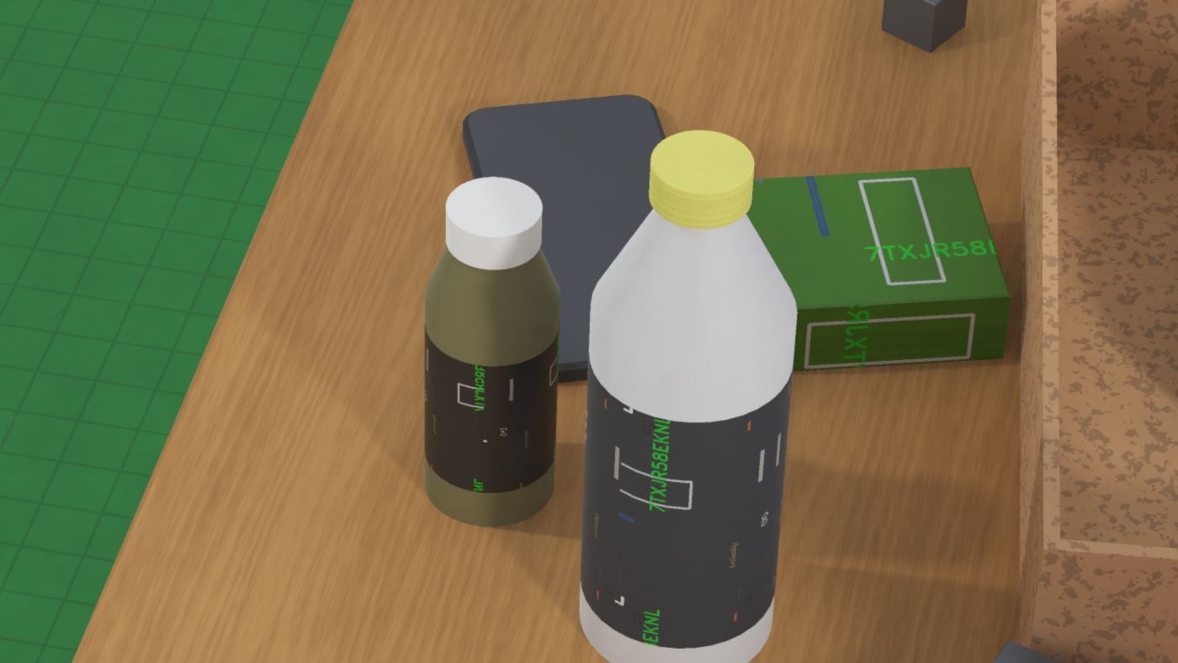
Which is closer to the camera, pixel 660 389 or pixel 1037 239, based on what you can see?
pixel 660 389

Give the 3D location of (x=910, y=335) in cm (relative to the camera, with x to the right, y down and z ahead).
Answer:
(10.9, 0.1, 138.0)

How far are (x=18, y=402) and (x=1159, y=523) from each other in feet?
4.673

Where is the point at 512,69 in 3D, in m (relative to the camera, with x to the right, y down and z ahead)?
(-0.028, -0.098, 1.512)

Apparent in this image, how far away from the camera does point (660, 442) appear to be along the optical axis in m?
1.206

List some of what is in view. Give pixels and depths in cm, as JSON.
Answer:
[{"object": "box", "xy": [885, 267], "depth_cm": 138.3}]

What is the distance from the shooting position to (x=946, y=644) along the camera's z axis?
128.6 centimetres

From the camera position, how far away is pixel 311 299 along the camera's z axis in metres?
1.406

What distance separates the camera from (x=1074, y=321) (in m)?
1.404

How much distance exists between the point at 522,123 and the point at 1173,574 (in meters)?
0.359

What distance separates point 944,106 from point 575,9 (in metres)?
0.148

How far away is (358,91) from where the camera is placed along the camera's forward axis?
149.9 cm

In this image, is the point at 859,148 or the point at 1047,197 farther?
the point at 859,148

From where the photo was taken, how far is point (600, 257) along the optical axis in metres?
1.415

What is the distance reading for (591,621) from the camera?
127.6 centimetres

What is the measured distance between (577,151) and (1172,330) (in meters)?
0.224

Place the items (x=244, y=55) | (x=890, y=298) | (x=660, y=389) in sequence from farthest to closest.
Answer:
(x=244, y=55) > (x=890, y=298) > (x=660, y=389)

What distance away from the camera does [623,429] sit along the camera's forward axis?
1211 millimetres
